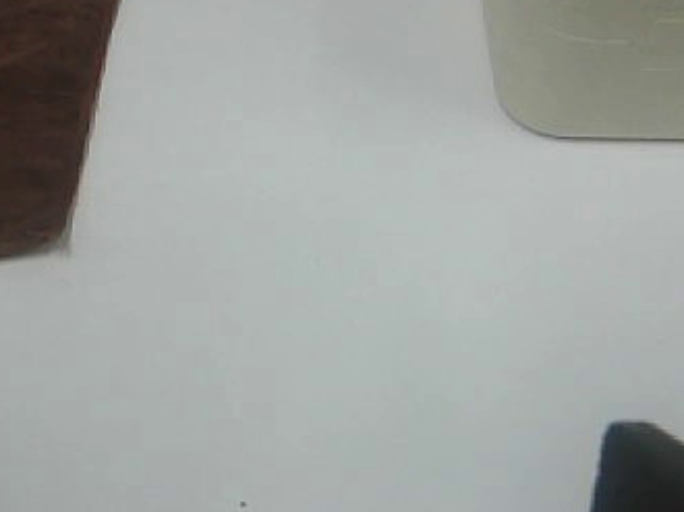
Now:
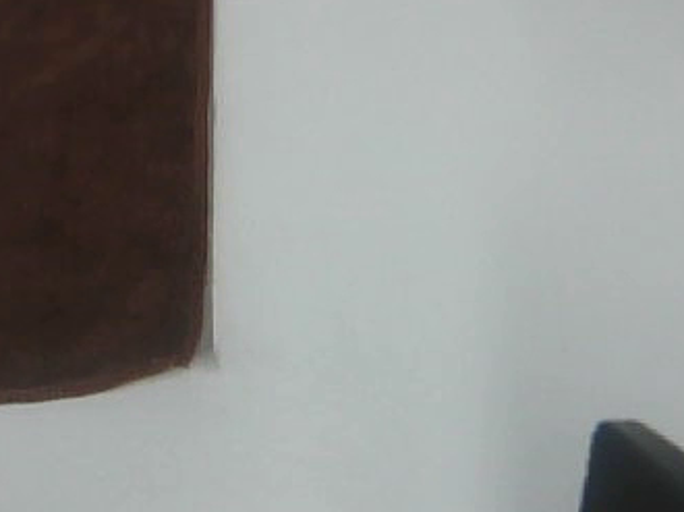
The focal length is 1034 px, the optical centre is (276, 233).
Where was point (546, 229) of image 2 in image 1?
[322, 194]
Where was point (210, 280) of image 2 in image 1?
[76, 203]
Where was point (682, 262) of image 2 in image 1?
[409, 220]
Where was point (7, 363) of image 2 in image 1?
out of view
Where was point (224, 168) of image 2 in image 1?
[99, 139]
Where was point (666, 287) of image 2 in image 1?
[396, 233]
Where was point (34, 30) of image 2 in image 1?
out of view
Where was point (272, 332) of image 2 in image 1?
[117, 238]
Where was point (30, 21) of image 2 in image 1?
out of view
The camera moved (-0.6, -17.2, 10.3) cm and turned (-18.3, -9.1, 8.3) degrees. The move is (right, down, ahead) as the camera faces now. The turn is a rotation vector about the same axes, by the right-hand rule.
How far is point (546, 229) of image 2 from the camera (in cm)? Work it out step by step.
Same point in image 1: (322, 194)
Lens distortion: small
With the camera's turn undone = (322, 194) rotated by (18.3, 9.1, -8.3) degrees = (467, -176)
Shift in y = -176 - 229 = -405 px
Pixels from centre = -176 - 233 = -409 px
Depth = (focal length * move down - pixels from centre * move ahead) / shift = (1034 * (-17.2) - (-409) * 10.3) / (-405) = (-17784.8 - (-4212.7)) / (-405) = -13572.1 / (-405) = 33.5 cm
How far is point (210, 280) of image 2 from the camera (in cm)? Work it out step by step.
Same point in image 1: (76, 203)
Lens distortion: small
With the camera's turn undone = (76, 203) rotated by (18.3, 9.1, -8.3) degrees = (210, -119)
Shift in y = -119 - 280 = -399 px
Pixels from centre = -119 - 233 = -352 px
Depth = (focal length * move down - pixels from centre * move ahead) / shift = (1034 * (-17.2) - (-352) * 10.3) / (-399) = (-17784.8 - (-3625.6)) / (-399) = -14159.2 / (-399) = 35.5 cm
